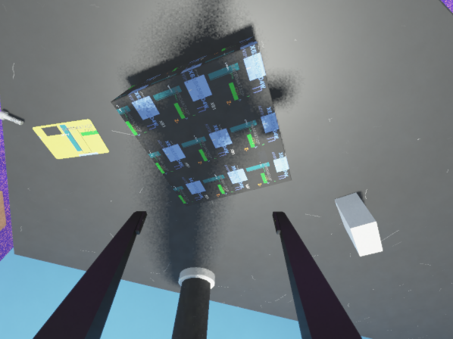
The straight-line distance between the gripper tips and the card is 25.9cm.
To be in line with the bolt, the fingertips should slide 26.9cm to the left.
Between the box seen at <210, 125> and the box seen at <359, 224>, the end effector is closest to the box seen at <210, 125>.
